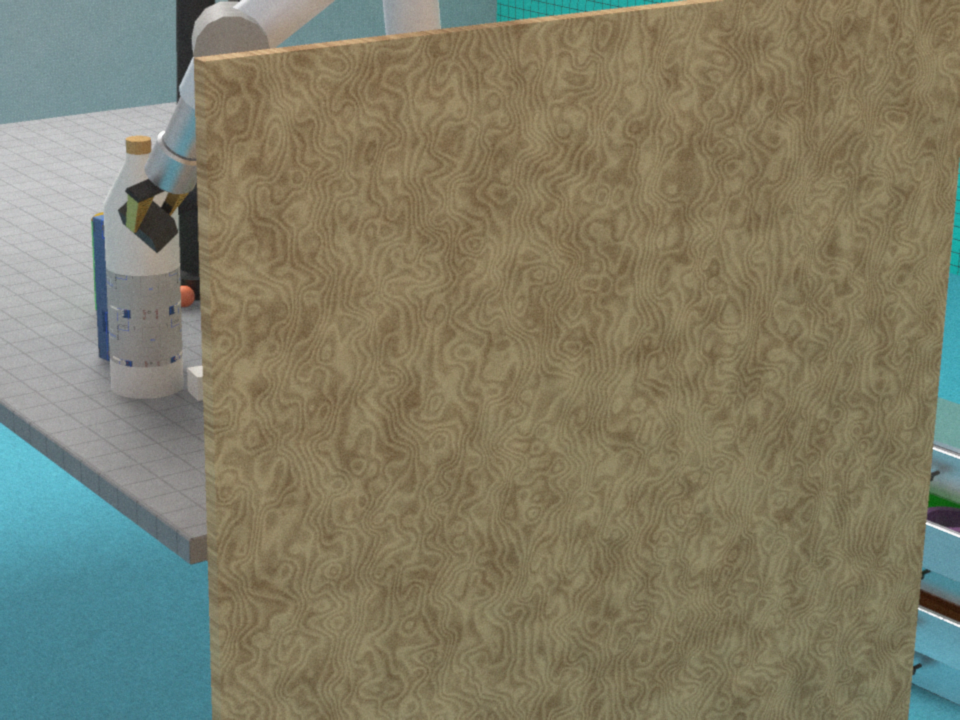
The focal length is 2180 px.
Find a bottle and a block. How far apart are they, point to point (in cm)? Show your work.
Bottle: at (141, 294), depth ≈ 259.1 cm
Block: at (154, 226), depth ≈ 235.2 cm
Gap across the image ≈ 8.4 cm
Depth gap = 259.1 − 235.2 = 23.9 cm
Total distance = √(gap across the image² + depth gap²) = √(8.4² + 23.9²) = 25.3 cm
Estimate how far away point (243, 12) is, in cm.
221.7
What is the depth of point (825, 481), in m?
2.675
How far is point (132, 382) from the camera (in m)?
2.630
